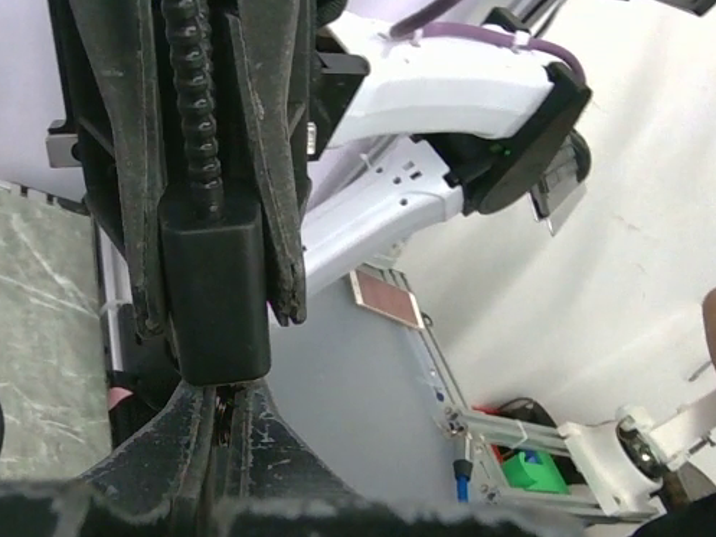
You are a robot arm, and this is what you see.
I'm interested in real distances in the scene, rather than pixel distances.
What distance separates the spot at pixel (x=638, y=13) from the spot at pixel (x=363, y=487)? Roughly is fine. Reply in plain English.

approx 95 cm

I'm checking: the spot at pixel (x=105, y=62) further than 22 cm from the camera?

no

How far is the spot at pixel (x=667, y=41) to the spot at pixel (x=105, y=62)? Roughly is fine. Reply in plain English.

About 130 cm apart.

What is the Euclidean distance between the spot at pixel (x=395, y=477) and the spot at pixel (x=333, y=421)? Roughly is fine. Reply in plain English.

The distance is about 10 cm.

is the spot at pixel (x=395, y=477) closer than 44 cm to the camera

no

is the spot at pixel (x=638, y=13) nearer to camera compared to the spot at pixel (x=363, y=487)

no

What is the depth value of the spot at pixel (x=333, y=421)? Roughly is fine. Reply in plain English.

The camera is 72 cm from the spot at pixel (x=333, y=421).

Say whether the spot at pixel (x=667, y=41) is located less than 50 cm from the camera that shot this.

no

